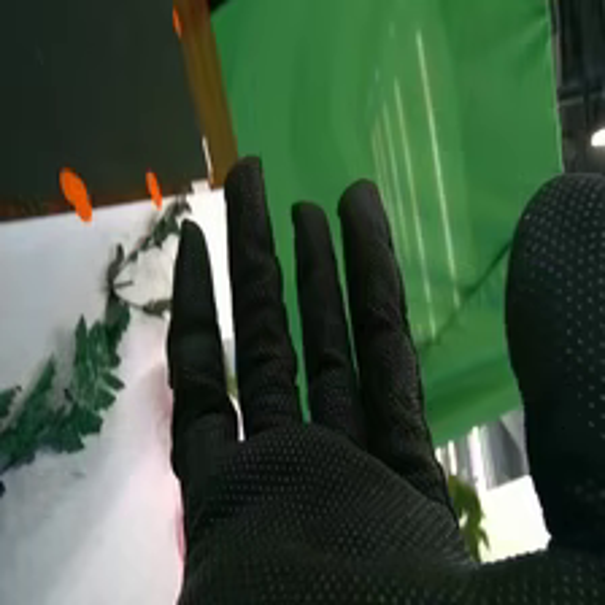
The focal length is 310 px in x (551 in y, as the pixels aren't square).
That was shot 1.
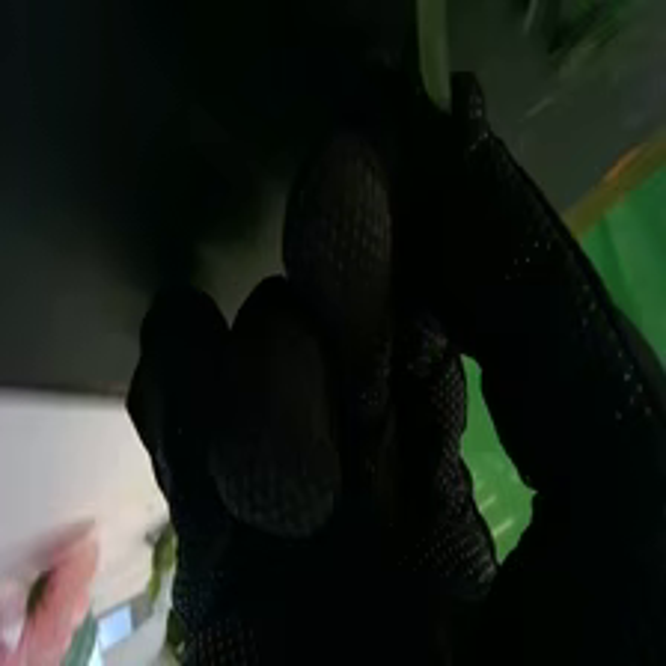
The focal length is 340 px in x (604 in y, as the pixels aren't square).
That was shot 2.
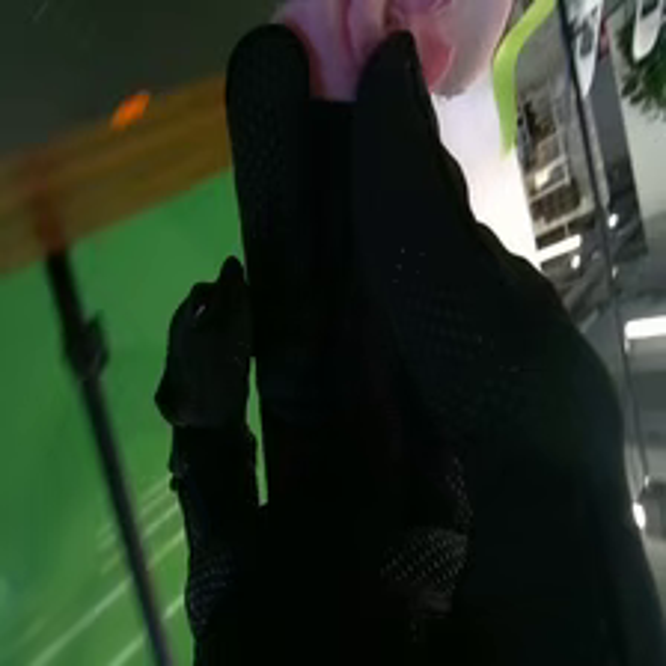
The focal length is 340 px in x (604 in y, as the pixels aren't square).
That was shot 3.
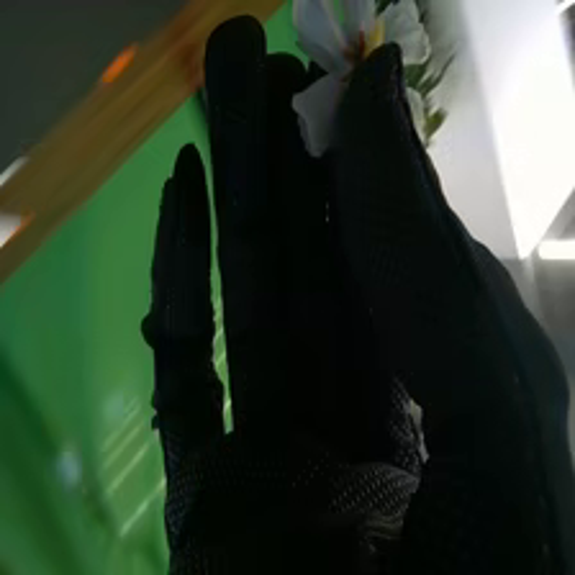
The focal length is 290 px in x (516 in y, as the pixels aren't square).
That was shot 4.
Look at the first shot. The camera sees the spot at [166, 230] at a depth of 29.8 cm.
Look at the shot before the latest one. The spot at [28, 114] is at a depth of 18.6 cm.
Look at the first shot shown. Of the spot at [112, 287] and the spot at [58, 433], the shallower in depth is the spot at [58, 433].
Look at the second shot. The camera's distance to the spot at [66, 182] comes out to 8.3 cm.
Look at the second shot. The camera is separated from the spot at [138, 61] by 7.4 cm.
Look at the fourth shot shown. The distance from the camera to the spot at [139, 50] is 22.6 cm.
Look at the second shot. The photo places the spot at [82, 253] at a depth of 9.6 cm.
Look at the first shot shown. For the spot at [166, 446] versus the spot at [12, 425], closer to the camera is the spot at [12, 425].
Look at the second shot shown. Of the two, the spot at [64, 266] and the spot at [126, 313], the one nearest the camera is the spot at [64, 266].
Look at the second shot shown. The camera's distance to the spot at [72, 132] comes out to 7.7 cm.
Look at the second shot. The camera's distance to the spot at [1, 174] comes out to 7.5 cm.
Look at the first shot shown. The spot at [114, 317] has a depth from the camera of 22.1 cm.
